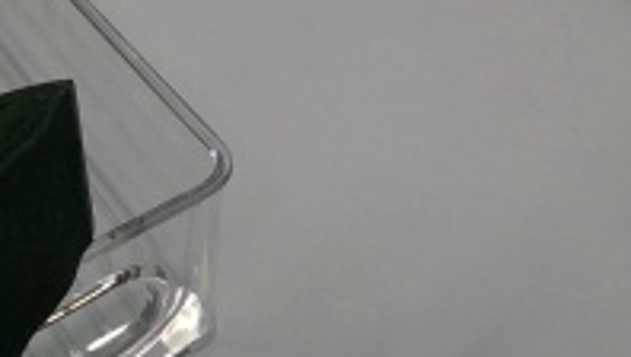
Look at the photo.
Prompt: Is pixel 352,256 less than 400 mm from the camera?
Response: yes

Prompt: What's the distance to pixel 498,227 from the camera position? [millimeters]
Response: 247 mm

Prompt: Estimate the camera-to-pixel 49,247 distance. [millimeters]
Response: 84 mm

